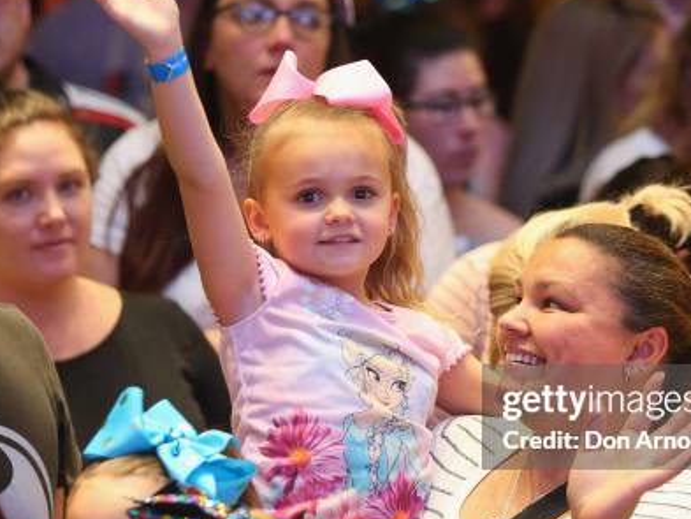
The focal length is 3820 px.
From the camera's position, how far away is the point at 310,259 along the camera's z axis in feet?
19.7

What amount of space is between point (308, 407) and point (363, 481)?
14cm

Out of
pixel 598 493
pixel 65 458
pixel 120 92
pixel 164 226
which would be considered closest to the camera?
pixel 598 493

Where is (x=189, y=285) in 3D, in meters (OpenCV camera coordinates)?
(-0.31, 0.05, 7.54)

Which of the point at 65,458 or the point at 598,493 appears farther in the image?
the point at 65,458

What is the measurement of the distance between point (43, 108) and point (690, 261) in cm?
122

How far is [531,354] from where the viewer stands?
5.92m

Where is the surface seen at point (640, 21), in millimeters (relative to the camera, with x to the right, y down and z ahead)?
(785, -631, 10156)

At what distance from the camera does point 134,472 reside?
553 centimetres

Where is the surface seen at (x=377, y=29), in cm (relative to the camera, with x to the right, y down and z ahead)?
(8, -58, 957)

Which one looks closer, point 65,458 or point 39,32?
point 65,458

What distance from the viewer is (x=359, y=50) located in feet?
30.9

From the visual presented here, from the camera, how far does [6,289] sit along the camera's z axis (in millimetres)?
6913

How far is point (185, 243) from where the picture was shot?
7536 millimetres

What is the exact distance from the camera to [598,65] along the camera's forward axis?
10115 millimetres

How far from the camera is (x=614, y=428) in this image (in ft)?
18.7

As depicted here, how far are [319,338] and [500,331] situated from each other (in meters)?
0.29

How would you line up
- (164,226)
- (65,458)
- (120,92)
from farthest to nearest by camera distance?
(120,92)
(164,226)
(65,458)

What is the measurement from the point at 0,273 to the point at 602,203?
1.09 m

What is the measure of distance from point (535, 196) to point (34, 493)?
415cm

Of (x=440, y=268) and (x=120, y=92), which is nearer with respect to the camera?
(x=440, y=268)

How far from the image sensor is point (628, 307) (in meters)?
5.92

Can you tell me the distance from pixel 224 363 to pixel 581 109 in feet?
13.4
